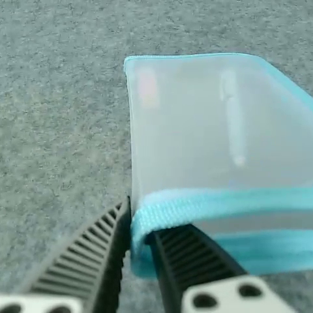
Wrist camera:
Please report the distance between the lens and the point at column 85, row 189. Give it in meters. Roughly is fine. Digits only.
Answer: 0.22
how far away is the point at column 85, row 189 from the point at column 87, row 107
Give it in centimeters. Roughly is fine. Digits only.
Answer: 7
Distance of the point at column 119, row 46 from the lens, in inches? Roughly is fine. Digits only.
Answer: 11
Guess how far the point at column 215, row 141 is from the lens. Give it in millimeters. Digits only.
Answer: 211
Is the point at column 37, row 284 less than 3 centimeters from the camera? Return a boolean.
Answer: false
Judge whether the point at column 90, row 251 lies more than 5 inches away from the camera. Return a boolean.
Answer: false
